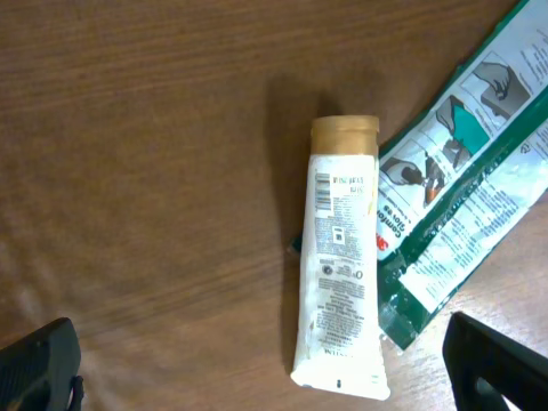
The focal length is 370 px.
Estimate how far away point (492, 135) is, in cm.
30.1
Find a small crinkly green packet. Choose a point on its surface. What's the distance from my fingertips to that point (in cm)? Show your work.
Where the fingertips would meet: at (260, 337), depth ≈ 9.5 cm
Small crinkly green packet: at (532, 101), depth ≈ 30.3 cm
Ahead = object depth − fingertip depth = 30.3 − 9.5 = 20.8 cm
Right of the fingertips ≈ 22.2 cm
Down from the fingertips ≈ -12.1 cm
Straight-line distance = √(ahead² + right² + down²) = √(20.8² + 22.2² + (-12.1)²) = 32.7 cm
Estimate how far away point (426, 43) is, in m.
0.300
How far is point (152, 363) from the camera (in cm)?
28.9
